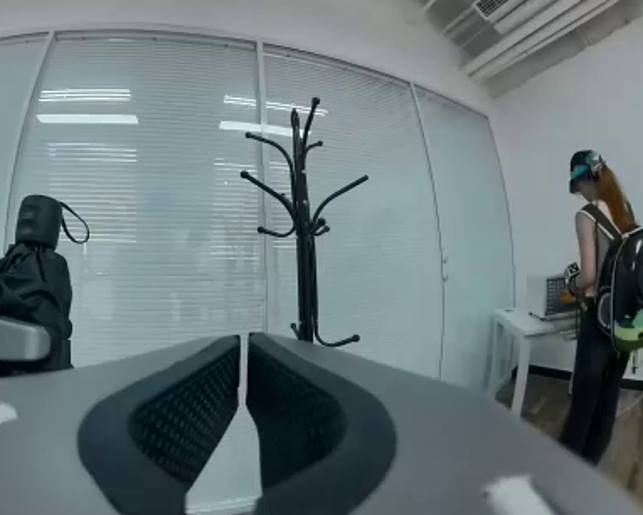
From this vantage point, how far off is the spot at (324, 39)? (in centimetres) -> Estimated at 129.4 cm.
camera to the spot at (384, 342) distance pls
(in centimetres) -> It's 138.8 cm away.
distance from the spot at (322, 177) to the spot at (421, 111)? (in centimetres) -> They're about 106.0 cm apart.
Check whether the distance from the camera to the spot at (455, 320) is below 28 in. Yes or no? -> no
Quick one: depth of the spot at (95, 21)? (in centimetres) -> I'd estimate 62.3 cm.
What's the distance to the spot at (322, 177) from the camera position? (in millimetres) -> The depth is 1238 mm.
